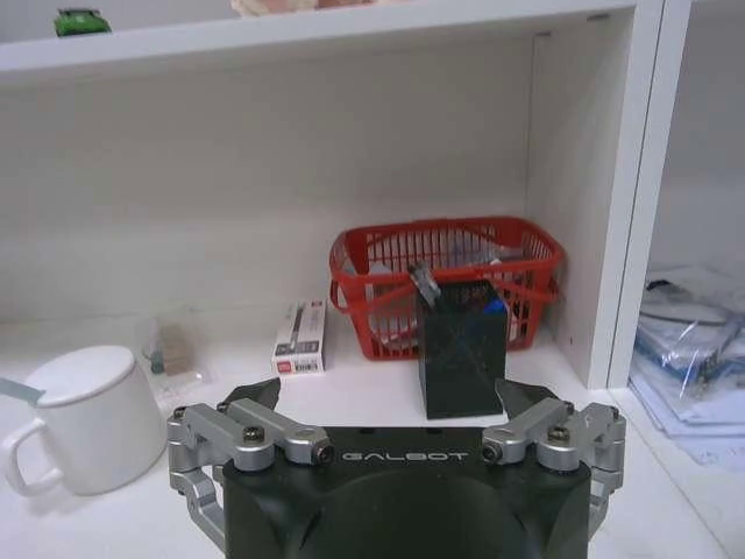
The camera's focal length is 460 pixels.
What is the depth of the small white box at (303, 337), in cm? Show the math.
True size: about 5.9 cm
Opposite edges: (276, 337), (324, 338)
Size in the image = sqrt((324 - 276)^2 + (338 - 337)^2) = 48 px
Distance from the camera = focal length * true size / size in the image = 460 * 5.9 / 48 = 56.5 cm
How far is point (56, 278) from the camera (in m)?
0.68
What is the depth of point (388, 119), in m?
0.57
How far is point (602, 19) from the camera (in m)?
0.36
